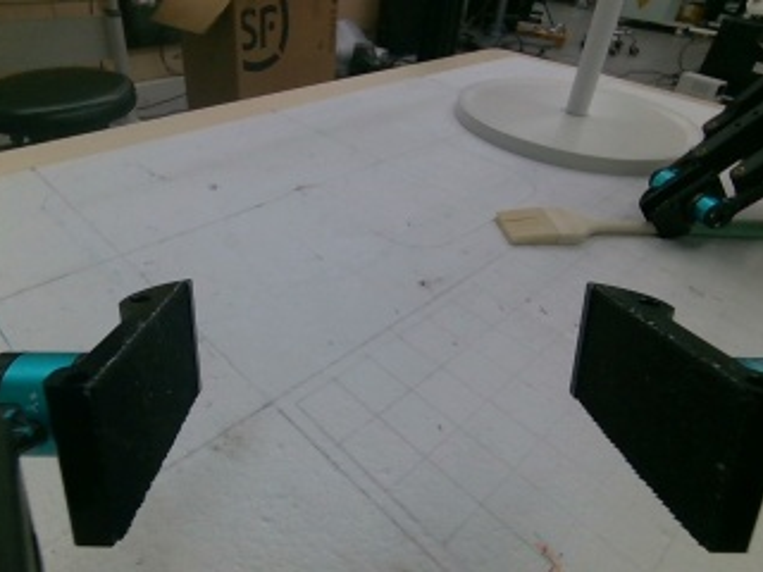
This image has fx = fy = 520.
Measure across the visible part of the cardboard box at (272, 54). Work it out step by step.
True span: about 55.3 cm
Endpoints: (184, 54), (335, 54)
Span in the image = 335 - 184 = 151 px
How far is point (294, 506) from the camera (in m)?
0.165
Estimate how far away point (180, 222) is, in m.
0.295
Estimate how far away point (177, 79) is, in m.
2.516
